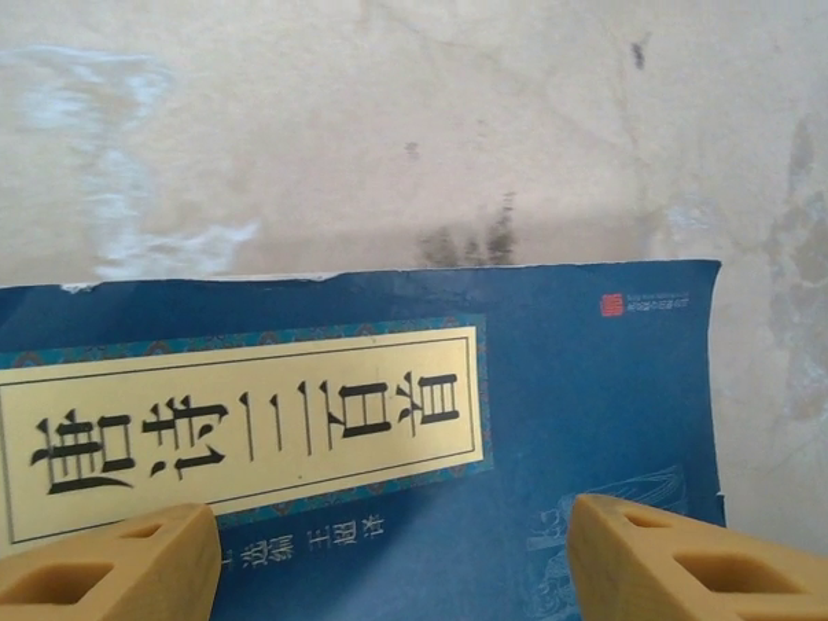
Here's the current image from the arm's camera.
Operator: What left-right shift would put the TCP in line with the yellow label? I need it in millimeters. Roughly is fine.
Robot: left 30 mm
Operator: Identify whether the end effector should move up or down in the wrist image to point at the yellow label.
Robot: up
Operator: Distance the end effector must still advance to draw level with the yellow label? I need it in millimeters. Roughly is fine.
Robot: about 13 mm
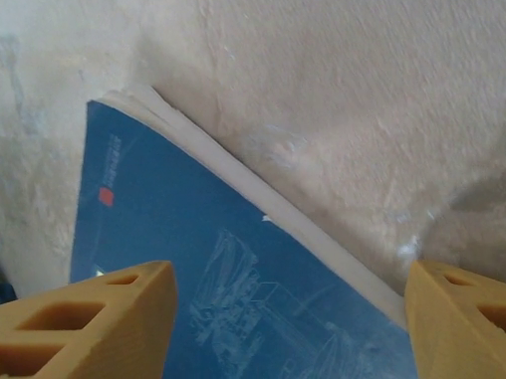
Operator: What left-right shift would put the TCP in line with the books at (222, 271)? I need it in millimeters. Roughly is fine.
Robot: left 25 mm
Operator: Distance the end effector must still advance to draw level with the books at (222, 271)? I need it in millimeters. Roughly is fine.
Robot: about 32 mm
